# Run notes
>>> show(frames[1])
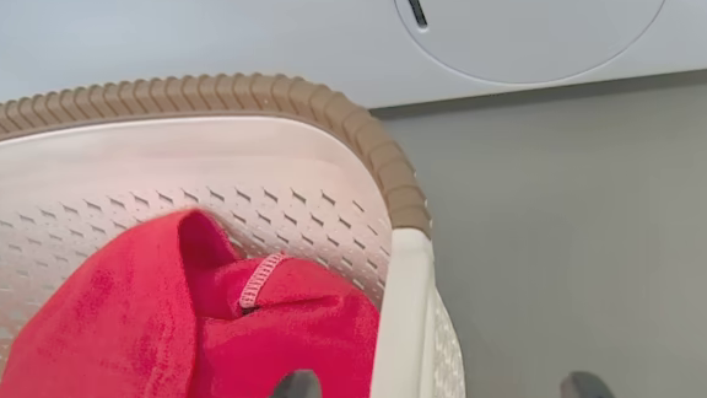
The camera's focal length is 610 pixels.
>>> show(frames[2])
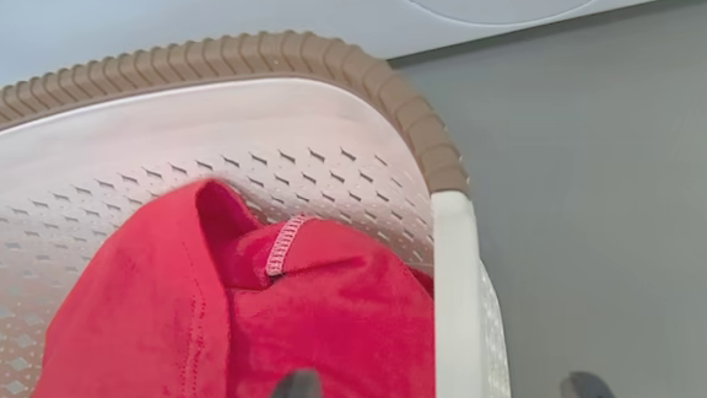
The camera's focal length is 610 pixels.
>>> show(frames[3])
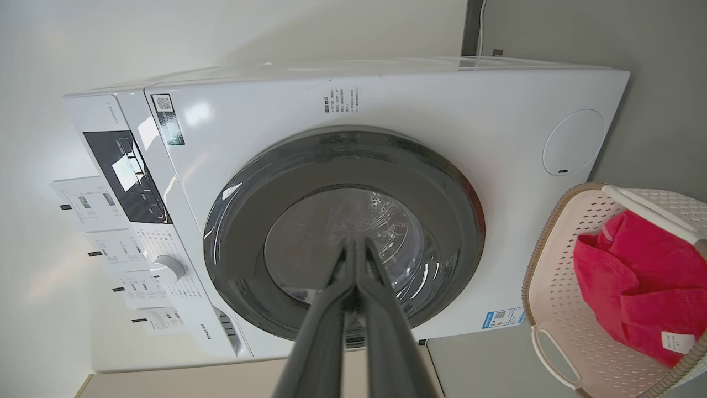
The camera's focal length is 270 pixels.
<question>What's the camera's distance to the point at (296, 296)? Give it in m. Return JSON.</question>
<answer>{"result_m": 0.521}</answer>
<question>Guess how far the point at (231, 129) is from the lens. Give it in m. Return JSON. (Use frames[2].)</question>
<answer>{"result_m": 0.199}</answer>
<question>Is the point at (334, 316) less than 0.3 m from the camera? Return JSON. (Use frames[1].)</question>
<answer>{"result": true}</answer>
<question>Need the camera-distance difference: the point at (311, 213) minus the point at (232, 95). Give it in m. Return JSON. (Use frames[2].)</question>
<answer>{"result_m": 0.059}</answer>
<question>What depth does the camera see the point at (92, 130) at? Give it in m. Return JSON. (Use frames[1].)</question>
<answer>{"result_m": 0.215}</answer>
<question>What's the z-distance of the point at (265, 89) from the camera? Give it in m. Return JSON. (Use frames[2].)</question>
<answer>{"result_m": 0.176}</answer>
